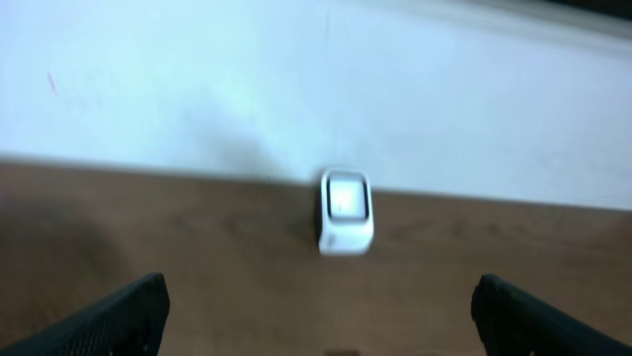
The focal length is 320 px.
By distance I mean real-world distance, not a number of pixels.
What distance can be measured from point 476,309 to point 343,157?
48.9 centimetres

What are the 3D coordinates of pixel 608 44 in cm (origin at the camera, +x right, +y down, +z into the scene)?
(40.4, -18.8, 44.2)

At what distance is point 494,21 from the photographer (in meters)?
0.405

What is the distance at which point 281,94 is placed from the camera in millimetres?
465

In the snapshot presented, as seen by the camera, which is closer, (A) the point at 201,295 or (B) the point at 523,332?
(B) the point at 523,332

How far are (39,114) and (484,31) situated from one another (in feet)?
2.075

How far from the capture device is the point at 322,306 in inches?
19.30

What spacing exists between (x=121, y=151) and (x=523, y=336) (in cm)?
60.2

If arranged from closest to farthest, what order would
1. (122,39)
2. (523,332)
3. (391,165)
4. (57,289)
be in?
(523,332) → (122,39) → (57,289) → (391,165)

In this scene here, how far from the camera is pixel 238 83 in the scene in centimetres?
44.7

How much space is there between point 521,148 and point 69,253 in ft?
2.500

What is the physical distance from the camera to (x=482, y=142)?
22.43 inches

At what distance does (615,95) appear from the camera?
1.654 ft

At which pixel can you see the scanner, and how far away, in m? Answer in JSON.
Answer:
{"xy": [345, 210], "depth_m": 0.525}

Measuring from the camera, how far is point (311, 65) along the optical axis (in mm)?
433

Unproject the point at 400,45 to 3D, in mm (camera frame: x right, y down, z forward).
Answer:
(106, -174, 417)

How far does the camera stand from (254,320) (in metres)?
0.455

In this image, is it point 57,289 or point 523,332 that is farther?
point 57,289
